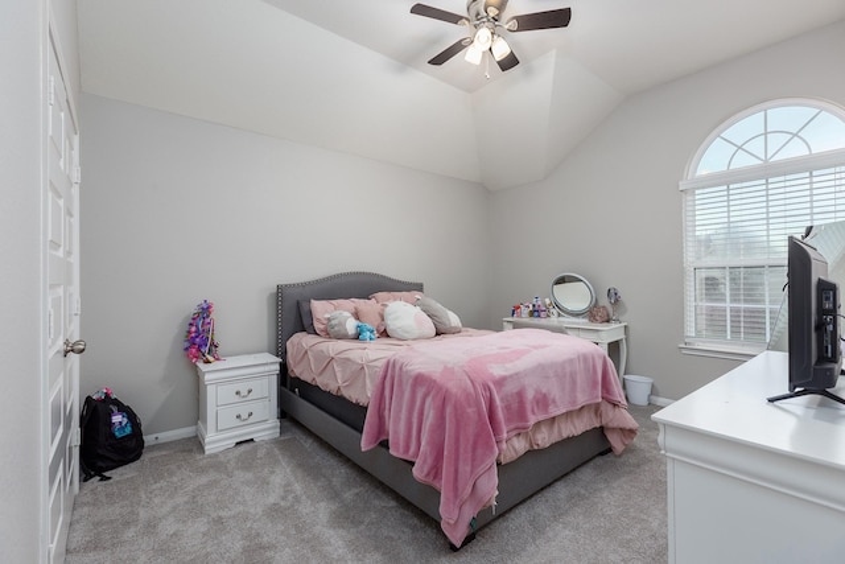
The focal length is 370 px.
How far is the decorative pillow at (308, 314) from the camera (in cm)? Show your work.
Edge pixels: (303, 299), (309, 334)
Actual size ≈ 31.3 cm
Apparent size = √((309 − 303)² + (334 − 299)²) = 36 px
Distance from the camera = focal length × actual size ÷ apparent size = 370 × 31.3 ÷ 36 = 321.7 cm
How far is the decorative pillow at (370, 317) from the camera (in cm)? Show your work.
Edge pixels: (378, 303), (379, 336)
Actual size ≈ 30.0 cm
Apparent size = √((379 − 378)² + (336 − 303)²) = 33 px
Distance from the camera = focal length × actual size ÷ apparent size = 370 × 30.0 ÷ 33 = 336.4 cm
